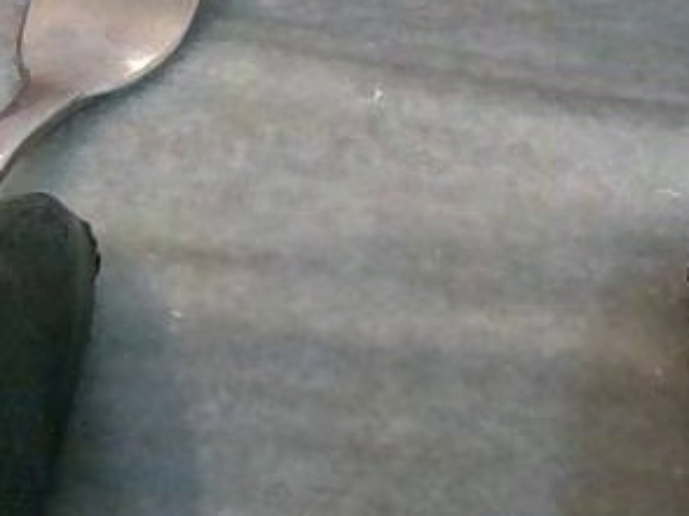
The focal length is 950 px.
distance the spot at pixel [205, 470] and the spot at pixel [169, 256]
In meters, please. Return JSON.
=> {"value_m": 0.024}
Tell me how far into the scene the spot at pixel [205, 470] sits, measured from the camera. In meters, please. Return JSON.
=> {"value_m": 0.090}
Is the spot at pixel [540, 118] in front of the spot at pixel [209, 435], as seen from the camera? Return JSON.
=> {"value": false}
Judge whether the spot at pixel [94, 245] lies more than 0.14 meters away from the camera. Return JSON.
=> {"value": false}
Is distance camera to the spot at pixel [169, 256] smaller than 0.067 meters? Return JSON.
=> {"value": false}
Compute the depth of the spot at pixel [251, 155] in camera coordinates. In meters, please. Return JSON.
=> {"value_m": 0.109}
Measure the straight-line distance from the spot at pixel [617, 205] to the spot at pixel [94, 245]. In meters, please. Return JSON.
=> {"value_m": 0.058}
